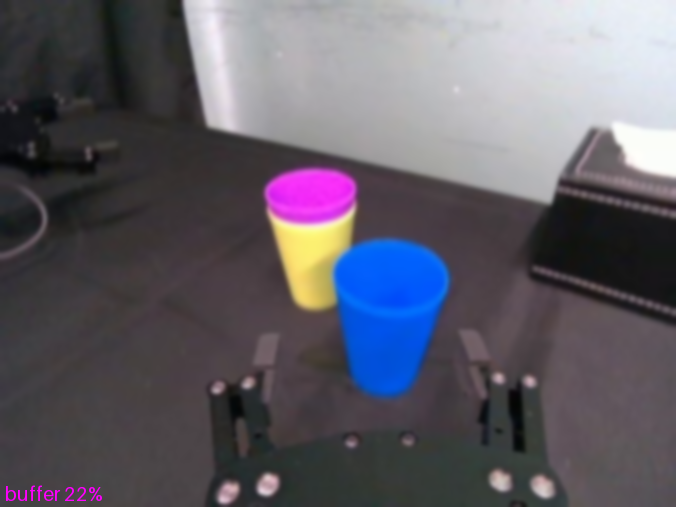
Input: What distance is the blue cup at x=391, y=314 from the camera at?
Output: approximately 8.1 inches
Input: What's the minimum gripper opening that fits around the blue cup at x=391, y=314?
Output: approximately 2.1 inches
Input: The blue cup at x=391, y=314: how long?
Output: approximately 3.7 inches
